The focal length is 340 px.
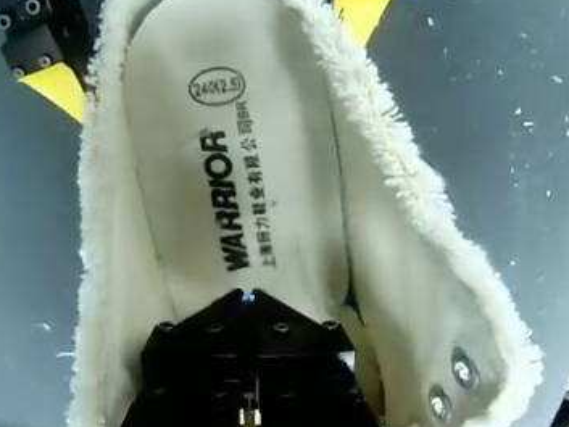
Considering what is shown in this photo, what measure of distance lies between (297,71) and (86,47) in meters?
0.066

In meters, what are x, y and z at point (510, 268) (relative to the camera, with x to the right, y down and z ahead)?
(0.127, 0.034, 0.160)

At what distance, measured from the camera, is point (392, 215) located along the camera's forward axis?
86 mm

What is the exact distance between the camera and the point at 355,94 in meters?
0.074

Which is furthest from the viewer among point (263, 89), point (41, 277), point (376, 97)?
point (41, 277)

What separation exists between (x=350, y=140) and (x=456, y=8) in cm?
9.6

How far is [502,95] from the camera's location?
13.2cm

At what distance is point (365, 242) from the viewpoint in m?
0.106

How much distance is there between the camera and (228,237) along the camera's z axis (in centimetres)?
10.9

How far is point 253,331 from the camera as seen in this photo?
89mm

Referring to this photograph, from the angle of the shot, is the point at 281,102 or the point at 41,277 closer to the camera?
the point at 281,102

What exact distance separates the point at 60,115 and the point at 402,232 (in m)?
0.136

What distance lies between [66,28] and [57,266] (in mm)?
112

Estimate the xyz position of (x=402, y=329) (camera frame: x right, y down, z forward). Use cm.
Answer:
(3.5, 3.5, 9.3)

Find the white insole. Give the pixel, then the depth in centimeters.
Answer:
[223,181], 10.3 centimeters

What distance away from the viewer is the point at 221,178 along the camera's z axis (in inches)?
4.02

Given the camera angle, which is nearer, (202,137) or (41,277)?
(202,137)

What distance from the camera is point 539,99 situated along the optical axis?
135 mm
